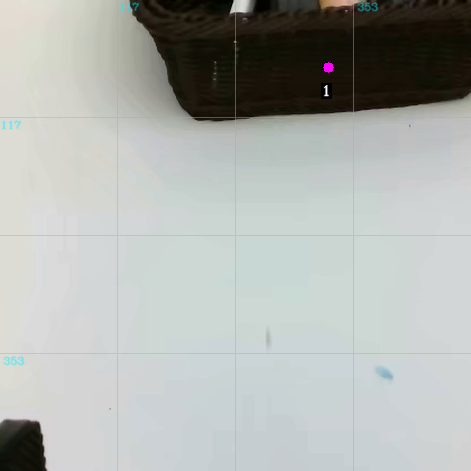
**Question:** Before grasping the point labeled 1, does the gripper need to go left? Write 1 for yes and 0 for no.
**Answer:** 0

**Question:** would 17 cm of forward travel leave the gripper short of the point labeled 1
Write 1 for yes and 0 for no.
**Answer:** 1

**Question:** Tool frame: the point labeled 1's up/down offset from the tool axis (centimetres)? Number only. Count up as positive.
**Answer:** 1.9

